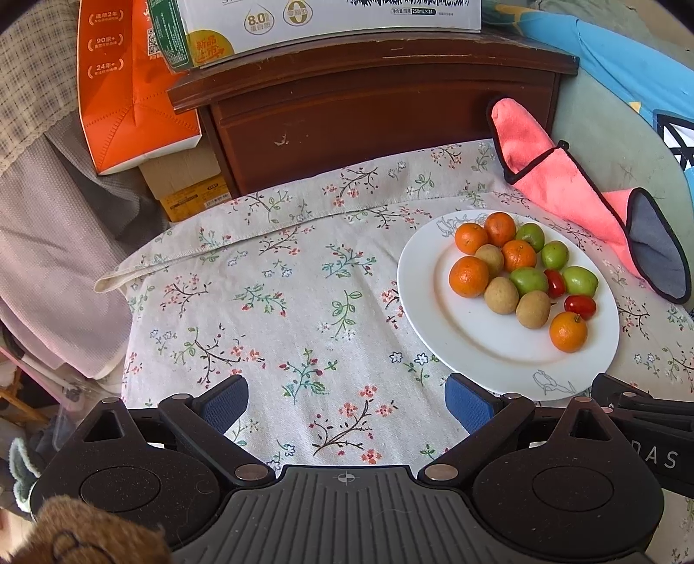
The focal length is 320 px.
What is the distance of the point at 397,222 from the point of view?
1.058 ft

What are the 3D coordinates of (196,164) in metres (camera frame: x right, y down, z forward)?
(-0.222, -0.198, 0.408)

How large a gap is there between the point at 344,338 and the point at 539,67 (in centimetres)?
39.5

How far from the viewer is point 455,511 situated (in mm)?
48

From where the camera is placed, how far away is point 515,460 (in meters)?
0.058

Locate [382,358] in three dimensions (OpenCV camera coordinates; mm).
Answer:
(25, 42, 230)

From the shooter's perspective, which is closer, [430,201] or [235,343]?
[235,343]

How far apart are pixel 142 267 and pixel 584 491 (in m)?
0.396

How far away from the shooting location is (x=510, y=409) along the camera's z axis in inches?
3.32

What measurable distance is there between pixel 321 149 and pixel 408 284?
0.189 metres

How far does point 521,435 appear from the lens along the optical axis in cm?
8.1

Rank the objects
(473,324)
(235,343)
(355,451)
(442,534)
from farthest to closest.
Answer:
1. (235,343)
2. (473,324)
3. (355,451)
4. (442,534)

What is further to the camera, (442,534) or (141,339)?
(141,339)

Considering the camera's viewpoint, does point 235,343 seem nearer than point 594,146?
Yes

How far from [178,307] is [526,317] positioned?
1.007 feet

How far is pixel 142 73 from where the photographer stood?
0.940 ft

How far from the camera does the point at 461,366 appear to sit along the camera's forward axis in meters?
0.201

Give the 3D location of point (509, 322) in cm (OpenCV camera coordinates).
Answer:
(12.7, 1.7, 23.2)

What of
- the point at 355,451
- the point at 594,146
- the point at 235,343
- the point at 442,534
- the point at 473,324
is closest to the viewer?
the point at 442,534

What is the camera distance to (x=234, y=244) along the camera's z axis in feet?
1.101

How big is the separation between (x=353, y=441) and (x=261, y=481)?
150 mm

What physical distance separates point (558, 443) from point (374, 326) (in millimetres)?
192

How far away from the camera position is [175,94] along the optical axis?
0.748 feet
